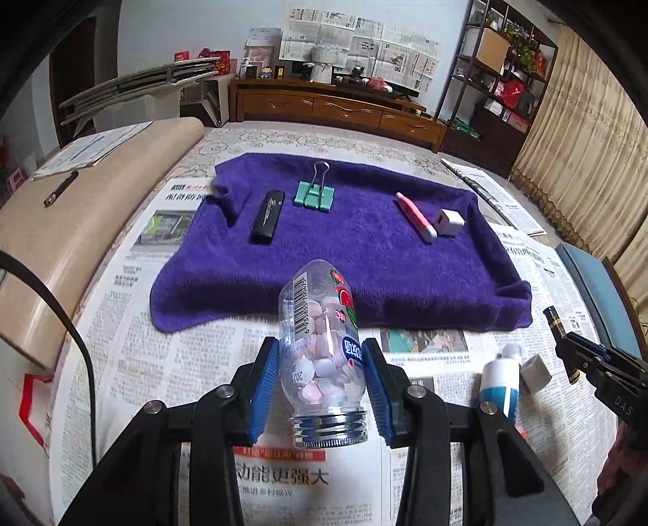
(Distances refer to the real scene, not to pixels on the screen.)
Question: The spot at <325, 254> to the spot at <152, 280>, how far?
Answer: Between the spot at <325, 254> and the spot at <152, 280>, the distance is 16.2 centimetres.

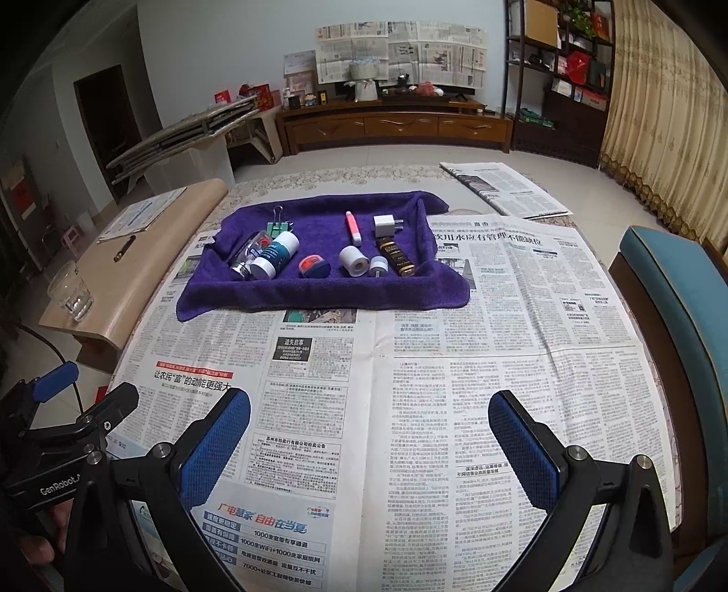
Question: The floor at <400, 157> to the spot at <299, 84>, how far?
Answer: Between the floor at <400, 157> and the spot at <299, 84>, the distance is 119.1 centimetres.

